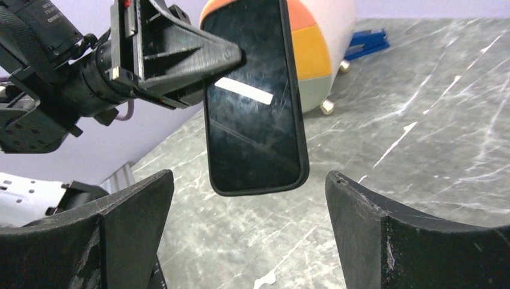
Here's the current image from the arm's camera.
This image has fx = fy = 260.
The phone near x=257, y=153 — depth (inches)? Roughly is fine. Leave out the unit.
7
